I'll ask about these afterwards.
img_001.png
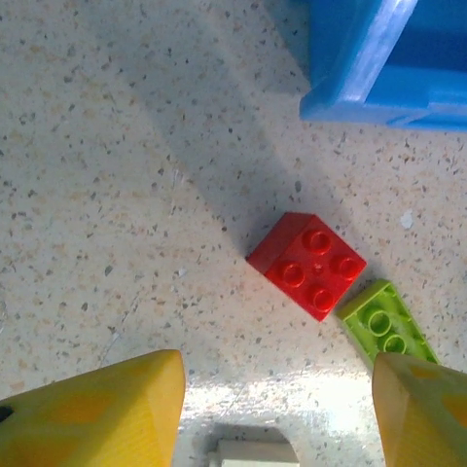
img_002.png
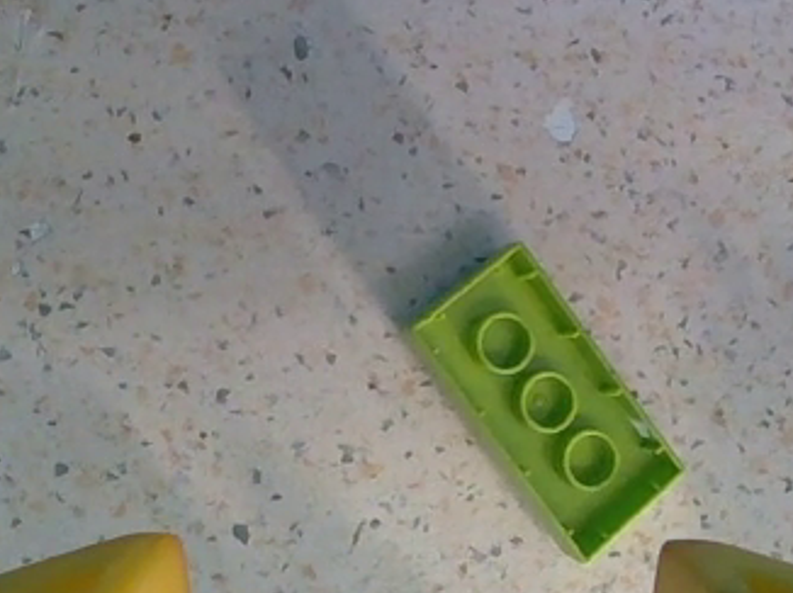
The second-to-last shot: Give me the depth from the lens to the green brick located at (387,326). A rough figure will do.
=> 19 centimeters
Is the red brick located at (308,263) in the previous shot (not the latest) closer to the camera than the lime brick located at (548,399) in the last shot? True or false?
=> true
